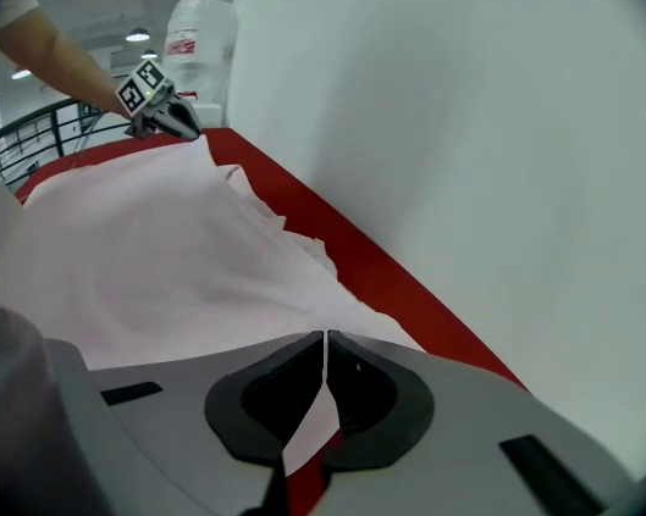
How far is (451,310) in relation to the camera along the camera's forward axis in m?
0.207

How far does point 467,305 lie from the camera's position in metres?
0.191

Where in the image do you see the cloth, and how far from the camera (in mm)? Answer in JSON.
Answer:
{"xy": [187, 167], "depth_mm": 280}

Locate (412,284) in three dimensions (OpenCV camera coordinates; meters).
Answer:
(0.116, 0.036, 0.226)

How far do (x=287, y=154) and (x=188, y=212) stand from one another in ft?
0.840

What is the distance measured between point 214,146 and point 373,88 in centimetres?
45.1

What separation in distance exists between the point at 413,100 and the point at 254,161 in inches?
14.31

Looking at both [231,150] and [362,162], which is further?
[231,150]

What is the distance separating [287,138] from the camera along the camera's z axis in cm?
35.7

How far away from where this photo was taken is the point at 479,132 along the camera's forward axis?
0.124 meters

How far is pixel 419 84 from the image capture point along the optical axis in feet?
0.473

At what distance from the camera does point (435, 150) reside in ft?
0.546

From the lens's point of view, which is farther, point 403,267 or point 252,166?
point 252,166

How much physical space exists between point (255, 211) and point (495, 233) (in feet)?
0.960

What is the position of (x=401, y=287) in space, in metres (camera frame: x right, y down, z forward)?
(0.097, 0.038, 0.220)

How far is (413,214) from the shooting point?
0.214m

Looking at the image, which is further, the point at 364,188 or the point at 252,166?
the point at 252,166

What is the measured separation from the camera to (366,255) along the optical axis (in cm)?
24.7
